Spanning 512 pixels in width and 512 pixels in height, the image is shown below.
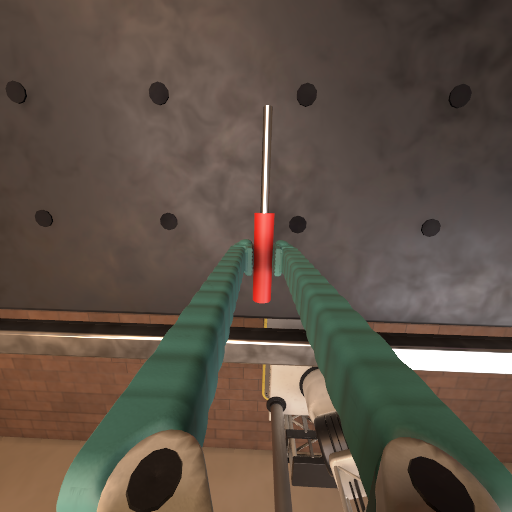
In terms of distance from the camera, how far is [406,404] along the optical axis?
5.9cm

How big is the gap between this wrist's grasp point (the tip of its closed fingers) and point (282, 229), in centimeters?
13.8

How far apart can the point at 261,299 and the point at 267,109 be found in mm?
249

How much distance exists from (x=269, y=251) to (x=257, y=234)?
0.03 m

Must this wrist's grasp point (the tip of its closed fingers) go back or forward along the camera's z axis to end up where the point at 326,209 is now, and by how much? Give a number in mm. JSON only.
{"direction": "forward", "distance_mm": 107}

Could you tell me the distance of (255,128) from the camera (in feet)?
1.25

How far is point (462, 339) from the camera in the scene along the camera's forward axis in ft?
1.46

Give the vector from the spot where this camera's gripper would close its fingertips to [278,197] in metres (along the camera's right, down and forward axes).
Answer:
(0.034, -0.117, 0.105)

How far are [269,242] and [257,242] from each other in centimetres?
1.7

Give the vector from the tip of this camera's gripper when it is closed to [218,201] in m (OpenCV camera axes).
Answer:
(-0.086, -0.110, 0.110)

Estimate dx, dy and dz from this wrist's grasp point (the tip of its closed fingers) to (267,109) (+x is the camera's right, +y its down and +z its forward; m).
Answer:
(0.004, -0.181, -0.049)

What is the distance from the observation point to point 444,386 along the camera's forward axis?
1.50 metres

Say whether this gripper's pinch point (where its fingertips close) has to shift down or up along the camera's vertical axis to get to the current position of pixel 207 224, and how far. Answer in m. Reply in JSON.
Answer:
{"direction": "up", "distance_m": 0.066}

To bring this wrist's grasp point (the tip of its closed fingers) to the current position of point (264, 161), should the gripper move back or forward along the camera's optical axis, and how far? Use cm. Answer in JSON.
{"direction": "back", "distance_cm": 3.5}

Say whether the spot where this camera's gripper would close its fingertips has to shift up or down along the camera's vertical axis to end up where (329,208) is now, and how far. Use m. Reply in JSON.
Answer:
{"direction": "up", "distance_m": 0.095}

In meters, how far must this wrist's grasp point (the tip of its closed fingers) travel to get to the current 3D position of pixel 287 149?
0.22

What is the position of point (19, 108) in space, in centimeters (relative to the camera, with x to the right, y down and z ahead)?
(-44.1, -27.5, 38.4)

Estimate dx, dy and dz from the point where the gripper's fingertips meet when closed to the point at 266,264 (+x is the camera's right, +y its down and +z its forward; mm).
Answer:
(4, 11, -11)

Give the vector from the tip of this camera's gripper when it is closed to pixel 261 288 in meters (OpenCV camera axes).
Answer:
(-0.002, 0.046, -0.004)

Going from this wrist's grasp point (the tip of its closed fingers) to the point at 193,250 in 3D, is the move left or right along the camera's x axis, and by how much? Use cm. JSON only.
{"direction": "left", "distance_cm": 14.3}
